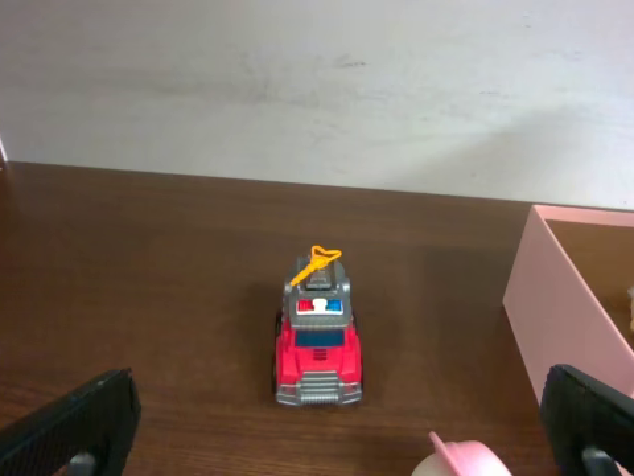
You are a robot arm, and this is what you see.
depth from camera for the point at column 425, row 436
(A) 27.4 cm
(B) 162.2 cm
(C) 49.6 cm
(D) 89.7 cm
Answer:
(A)
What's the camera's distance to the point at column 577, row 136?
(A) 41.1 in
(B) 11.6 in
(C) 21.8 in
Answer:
(C)
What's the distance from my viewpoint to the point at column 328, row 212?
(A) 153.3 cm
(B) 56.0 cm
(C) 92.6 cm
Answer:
(B)
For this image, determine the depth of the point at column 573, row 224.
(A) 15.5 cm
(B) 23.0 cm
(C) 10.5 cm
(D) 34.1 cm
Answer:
(D)
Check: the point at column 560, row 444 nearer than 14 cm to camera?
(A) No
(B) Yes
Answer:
(B)
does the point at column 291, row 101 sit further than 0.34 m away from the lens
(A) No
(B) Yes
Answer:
(B)
